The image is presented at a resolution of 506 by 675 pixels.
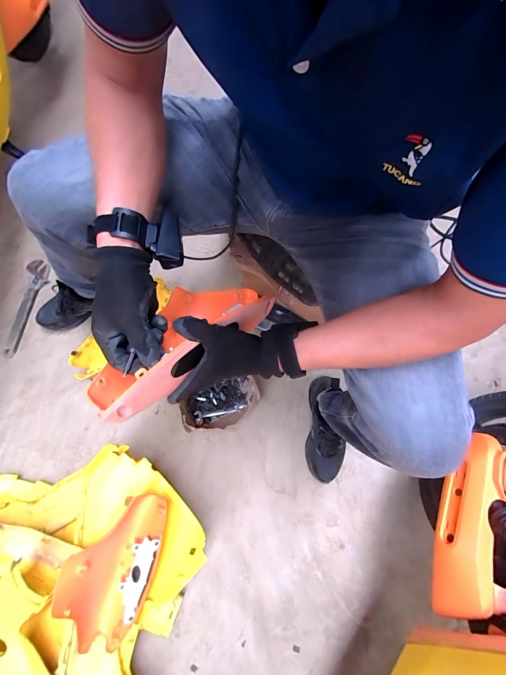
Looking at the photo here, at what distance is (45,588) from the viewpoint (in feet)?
2.10

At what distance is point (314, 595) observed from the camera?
707 mm

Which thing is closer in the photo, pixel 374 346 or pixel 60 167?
pixel 374 346

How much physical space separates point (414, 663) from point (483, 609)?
0.512 ft

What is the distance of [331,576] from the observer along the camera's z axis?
714mm

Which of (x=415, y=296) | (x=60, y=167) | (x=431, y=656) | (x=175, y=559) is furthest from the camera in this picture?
(x=175, y=559)

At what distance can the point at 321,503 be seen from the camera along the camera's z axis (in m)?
0.74

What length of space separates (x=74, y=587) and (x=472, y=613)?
2.361 feet

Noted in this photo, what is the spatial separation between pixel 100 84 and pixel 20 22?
2.839 ft

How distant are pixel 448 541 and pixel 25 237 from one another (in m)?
1.31

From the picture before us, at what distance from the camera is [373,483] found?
2.486ft

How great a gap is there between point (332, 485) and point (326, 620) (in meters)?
0.31

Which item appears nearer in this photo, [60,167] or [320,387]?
[60,167]

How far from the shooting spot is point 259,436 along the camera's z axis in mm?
784

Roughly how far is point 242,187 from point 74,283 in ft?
1.56

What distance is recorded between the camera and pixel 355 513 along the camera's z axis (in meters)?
0.74

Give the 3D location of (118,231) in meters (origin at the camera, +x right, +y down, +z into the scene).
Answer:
(-0.156, -0.123, 0.325)

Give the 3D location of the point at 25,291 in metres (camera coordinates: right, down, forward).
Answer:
(-0.689, -0.138, 0.845)

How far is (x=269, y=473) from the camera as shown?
76.2 centimetres

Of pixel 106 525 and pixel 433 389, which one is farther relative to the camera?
pixel 106 525

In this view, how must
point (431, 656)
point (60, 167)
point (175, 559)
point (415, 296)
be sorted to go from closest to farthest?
point (415, 296)
point (60, 167)
point (431, 656)
point (175, 559)

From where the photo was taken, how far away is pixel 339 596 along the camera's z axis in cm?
70.5

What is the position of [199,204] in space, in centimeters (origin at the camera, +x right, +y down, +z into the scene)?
(-8.6, -21.4, 44.9)
